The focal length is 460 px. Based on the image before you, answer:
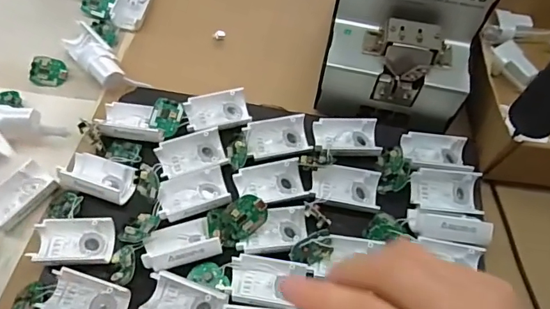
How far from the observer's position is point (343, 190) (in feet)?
1.303

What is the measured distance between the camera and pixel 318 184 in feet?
1.333

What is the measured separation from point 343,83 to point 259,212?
136 mm

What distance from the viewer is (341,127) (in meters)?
0.426

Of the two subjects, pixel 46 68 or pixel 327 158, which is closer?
pixel 327 158

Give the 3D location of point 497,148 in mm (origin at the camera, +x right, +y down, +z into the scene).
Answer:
(187, -6, 390)

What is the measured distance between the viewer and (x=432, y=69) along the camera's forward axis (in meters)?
0.388

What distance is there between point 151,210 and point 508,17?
415 millimetres

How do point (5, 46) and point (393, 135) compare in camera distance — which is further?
point (5, 46)

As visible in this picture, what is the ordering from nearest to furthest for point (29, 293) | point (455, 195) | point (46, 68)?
point (29, 293), point (455, 195), point (46, 68)

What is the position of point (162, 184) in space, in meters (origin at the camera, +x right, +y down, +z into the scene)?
(-0.094, 0.024, 0.389)

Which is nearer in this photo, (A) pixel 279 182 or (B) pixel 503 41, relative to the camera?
(A) pixel 279 182

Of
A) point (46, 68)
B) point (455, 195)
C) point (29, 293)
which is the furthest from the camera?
point (46, 68)

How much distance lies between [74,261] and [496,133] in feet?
1.160

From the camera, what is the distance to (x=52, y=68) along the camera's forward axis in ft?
1.514

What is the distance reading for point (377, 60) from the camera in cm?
39.2

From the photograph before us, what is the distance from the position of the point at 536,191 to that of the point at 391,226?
0.572ft

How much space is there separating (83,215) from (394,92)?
0.282 meters

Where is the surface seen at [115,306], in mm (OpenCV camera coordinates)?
(-119, 112, 354)

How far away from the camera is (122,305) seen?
355 millimetres

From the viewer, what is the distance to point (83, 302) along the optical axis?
0.351 meters

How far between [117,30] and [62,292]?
27.5 centimetres

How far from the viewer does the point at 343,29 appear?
404mm
